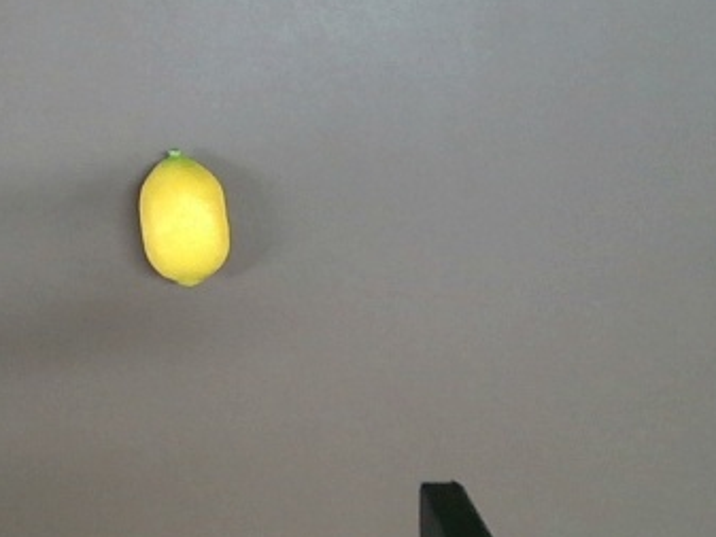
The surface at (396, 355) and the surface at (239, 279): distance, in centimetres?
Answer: 13.3
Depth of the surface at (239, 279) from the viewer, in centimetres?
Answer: 60.2
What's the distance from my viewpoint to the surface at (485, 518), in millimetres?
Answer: 682
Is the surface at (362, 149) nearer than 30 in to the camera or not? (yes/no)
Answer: Yes.
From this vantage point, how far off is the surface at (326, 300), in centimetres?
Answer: 61.7
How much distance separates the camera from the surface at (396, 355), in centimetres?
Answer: 63.7
